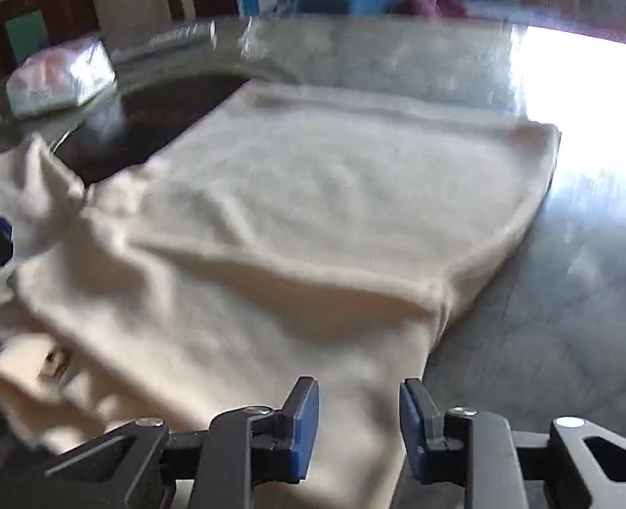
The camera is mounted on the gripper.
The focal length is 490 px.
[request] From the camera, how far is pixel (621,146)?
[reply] 0.311 m
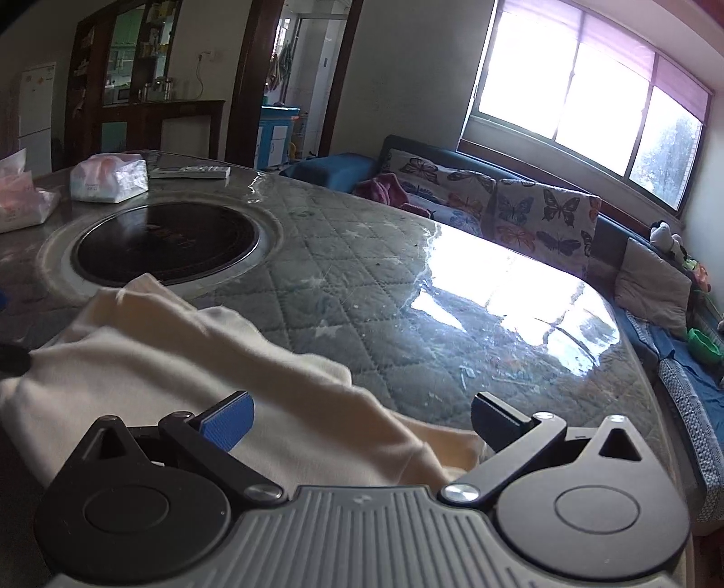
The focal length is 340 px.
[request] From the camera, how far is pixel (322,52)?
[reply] 3.217 m
